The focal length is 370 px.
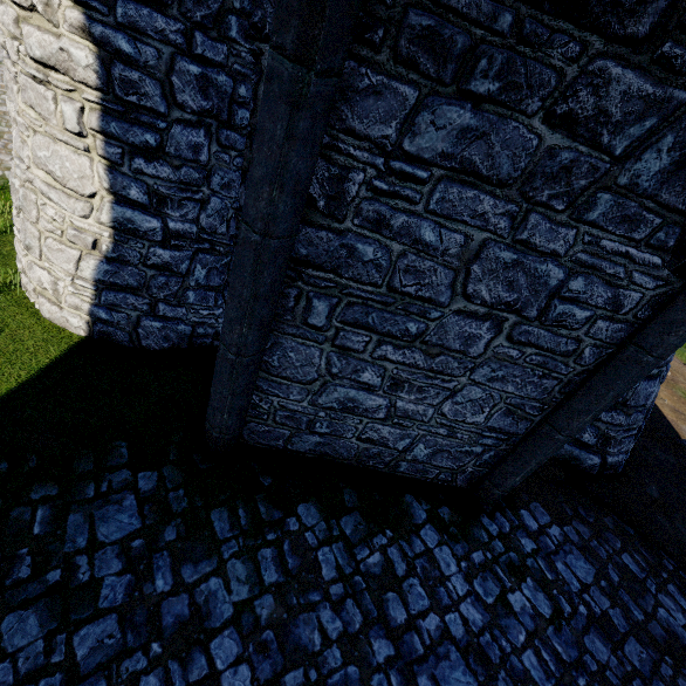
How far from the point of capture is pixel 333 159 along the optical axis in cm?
285

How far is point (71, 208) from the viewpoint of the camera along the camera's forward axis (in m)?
4.68

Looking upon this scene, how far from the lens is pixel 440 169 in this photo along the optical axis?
9.47 ft

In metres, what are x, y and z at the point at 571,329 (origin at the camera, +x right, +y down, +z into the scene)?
(2.34, -0.14, 3.86)

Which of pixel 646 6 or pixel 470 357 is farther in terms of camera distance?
pixel 470 357

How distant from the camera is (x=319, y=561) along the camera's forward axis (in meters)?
4.36

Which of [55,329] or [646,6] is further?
[55,329]

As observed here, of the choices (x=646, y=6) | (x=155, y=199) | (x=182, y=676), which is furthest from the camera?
(x=155, y=199)

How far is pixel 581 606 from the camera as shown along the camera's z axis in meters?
5.05

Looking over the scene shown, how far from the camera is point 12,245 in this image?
21.2ft

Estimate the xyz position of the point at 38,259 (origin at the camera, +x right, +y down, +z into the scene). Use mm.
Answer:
(-4311, -1185, 5232)

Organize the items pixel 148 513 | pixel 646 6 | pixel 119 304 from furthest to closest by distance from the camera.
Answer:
pixel 119 304
pixel 148 513
pixel 646 6

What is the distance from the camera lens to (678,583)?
19.4 feet

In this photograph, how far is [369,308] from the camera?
370 cm

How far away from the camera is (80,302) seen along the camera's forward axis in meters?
5.31

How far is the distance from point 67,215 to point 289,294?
3468 mm

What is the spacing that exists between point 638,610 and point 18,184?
404 inches

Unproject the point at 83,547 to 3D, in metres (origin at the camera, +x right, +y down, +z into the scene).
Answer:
(-2.55, 2.01, 3.67)

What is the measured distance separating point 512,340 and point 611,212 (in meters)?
1.42

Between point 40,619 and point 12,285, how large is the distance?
16.2 feet

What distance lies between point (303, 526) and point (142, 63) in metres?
5.48

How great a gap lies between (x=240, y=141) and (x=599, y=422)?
7350 millimetres
